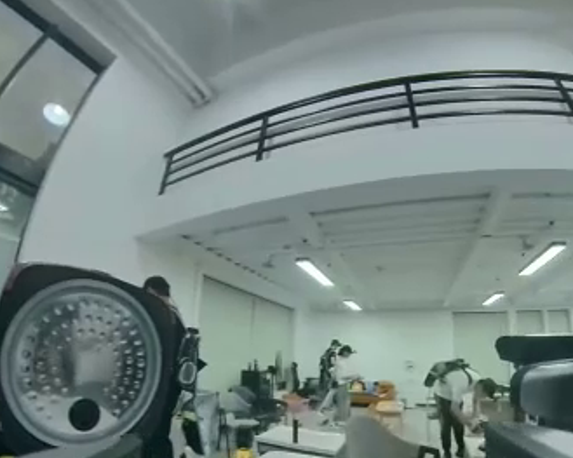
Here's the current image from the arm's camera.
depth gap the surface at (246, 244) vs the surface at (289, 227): 61 centimeters
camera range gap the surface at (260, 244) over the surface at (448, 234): 90 centimeters
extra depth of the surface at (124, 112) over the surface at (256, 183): 81 centimeters
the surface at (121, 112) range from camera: 318 centimeters
